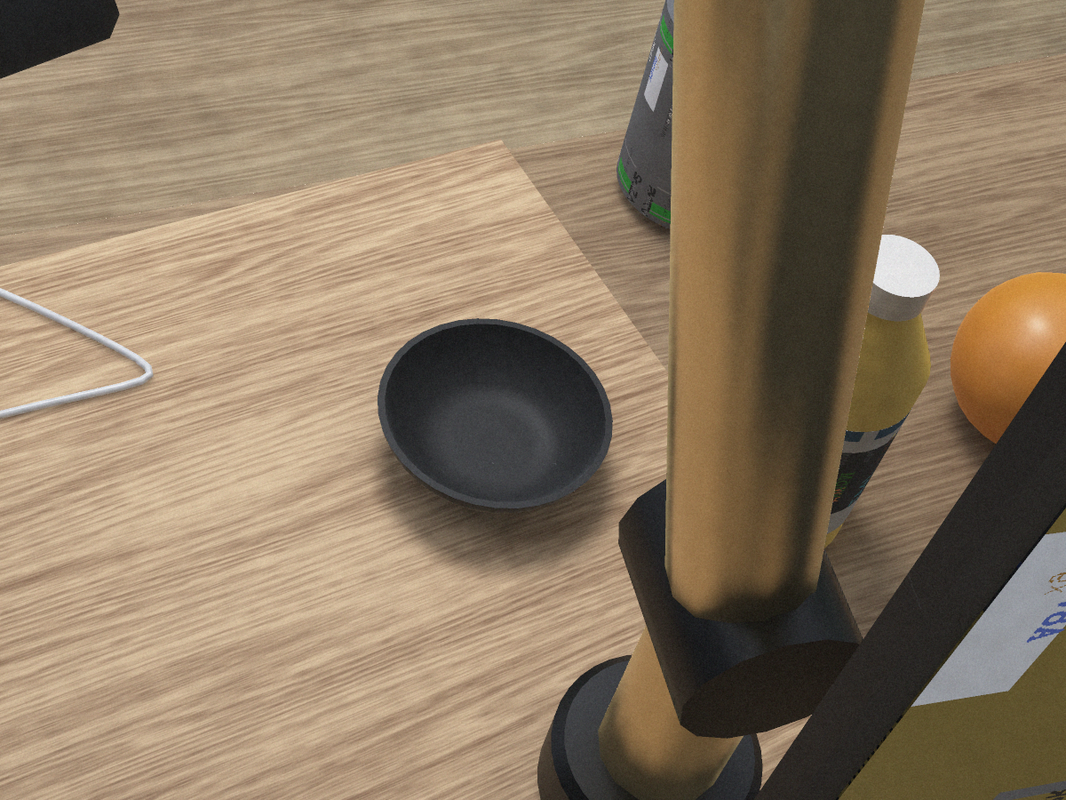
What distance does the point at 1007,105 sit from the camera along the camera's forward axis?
876mm

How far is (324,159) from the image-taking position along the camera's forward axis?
1701 mm

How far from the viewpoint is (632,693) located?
512 mm

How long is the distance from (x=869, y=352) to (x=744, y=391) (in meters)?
0.23

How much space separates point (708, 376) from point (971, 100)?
1.902 ft

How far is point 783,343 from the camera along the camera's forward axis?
0.34 m

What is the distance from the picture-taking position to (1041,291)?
0.68 metres

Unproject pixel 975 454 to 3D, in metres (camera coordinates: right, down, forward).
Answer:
(0.200, 0.025, 0.714)

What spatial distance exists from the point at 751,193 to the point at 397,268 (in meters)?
0.43

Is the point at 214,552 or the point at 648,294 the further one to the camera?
the point at 648,294

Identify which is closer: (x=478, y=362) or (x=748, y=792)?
(x=748, y=792)

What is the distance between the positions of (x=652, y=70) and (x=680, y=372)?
1.250ft

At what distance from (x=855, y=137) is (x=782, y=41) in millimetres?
30

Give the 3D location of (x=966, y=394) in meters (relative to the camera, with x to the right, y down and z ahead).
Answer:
(0.190, -0.003, 0.692)

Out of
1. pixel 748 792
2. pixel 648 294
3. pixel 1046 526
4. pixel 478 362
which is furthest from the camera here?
pixel 648 294

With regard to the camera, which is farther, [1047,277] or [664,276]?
[664,276]

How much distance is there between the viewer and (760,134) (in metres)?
0.29

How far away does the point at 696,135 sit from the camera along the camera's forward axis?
11.78 inches

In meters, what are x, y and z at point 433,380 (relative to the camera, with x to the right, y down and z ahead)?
(-0.042, -0.008, 0.671)

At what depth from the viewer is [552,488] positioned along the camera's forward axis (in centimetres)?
64.7

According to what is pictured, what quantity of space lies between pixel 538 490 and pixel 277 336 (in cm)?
13.4

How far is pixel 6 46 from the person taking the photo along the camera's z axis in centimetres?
25.4

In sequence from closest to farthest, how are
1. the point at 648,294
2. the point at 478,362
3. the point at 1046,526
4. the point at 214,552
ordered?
the point at 1046,526, the point at 214,552, the point at 478,362, the point at 648,294
